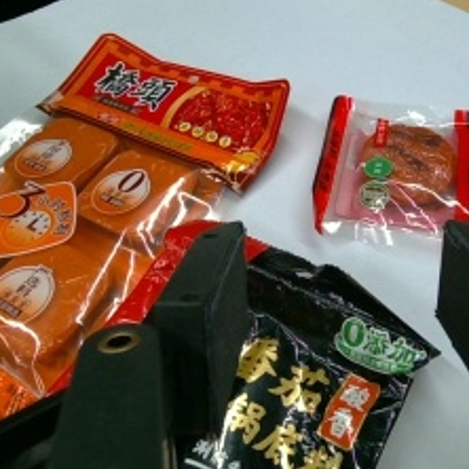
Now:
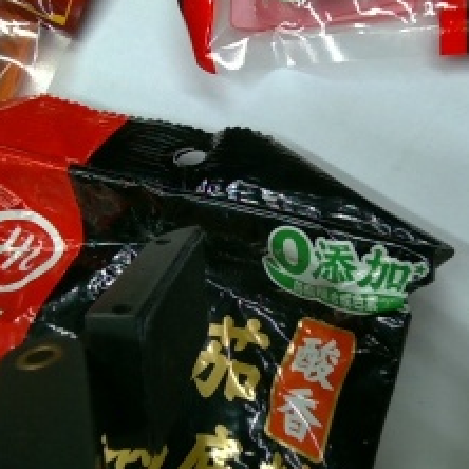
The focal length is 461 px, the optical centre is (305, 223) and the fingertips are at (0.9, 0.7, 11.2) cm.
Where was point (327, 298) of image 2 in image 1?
[369, 362]
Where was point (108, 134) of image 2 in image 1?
[260, 250]
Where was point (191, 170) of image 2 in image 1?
[305, 280]
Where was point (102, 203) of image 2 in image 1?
[253, 286]
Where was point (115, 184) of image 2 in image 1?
[264, 275]
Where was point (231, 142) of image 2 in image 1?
[327, 271]
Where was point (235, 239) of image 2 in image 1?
[322, 321]
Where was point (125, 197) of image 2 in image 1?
[267, 285]
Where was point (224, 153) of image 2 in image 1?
[323, 276]
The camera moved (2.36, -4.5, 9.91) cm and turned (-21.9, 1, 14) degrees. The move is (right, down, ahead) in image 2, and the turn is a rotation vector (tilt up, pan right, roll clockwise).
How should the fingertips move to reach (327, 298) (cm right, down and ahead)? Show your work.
In image 1: (369, 362)
Lens distortion: small
Corrected for the turn = (369, 362) rotated by (21.9, -1, -14) degrees = (368, 165)
Shift in y = 165 - 298 = -133 px
Pixels from centre = 165 - 223 = -58 px
Depth = (focal length * move down - pixels from centre * move ahead) / shift = (461 * (-4.5) - (-58) * 9.91) / (-133) = (-2074.5 - (-574.78)) / (-133) = -1499.72 / (-133) = 11.3 cm
Right of the camera = (x - centre x) * depth / focal length = (327 - 305) * 11.3 / 461 = 0.5 cm
Down from the camera = (y - centre y) * depth / focal length = (298 - 223) * 11.3 / 461 = 1.8 cm
From the fingertips = (right, down, depth) - fingertips = (0.5, 1.8, 11.3) - (0.9, 0.7, 11.2) = (-0.4, 1.1, 0.1) cm
Between the fingers? maybe
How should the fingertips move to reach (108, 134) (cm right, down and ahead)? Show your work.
In image 1: (260, 250)
Lens distortion: small
Corrected for the turn = (260, 250) rotated by (21.9, -1, -14) degrees = (235, 82)
Shift in x = 235 - 108 = 127 px
Pixels from centre = 235 - 305 = -70 px
Depth = (focal length * move right - pixels from centre * move ahead) / shift = (461 * 2.36 - (-70) * 9.91) / 127 = (1087.96 - (-693.7)) / 127 = 1781.66 / 127 = 14.0 cm
Right of the camera = (x - centre x) * depth / focal length = (108 - 305) * 14.0 / 461 = -6.0 cm
Down from the camera = (y - centre y) * depth / focal length = (134 - 223) * 14.0 / 461 = -2.7 cm
From the fingertips = (right, down, depth) - fingertips = (-6.0, -2.7, 14.0) - (0.9, 0.7, 11.2) = (-6.9, -3.4, 2.8) cm
Between the fingers? no
